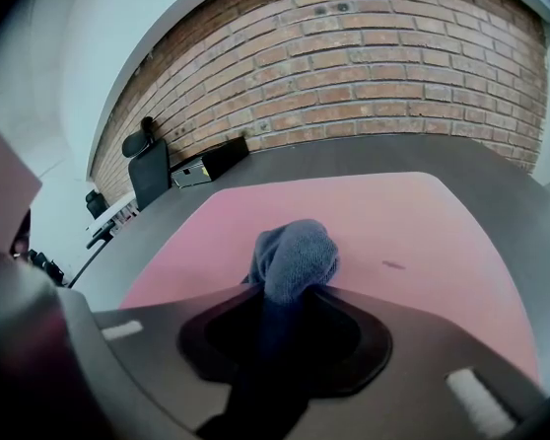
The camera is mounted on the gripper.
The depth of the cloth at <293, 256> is 0.095 m.
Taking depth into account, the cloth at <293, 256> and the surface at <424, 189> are 0.215 m apart.
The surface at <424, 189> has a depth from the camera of 0.149 m.
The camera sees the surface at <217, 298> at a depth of 0.077 m.
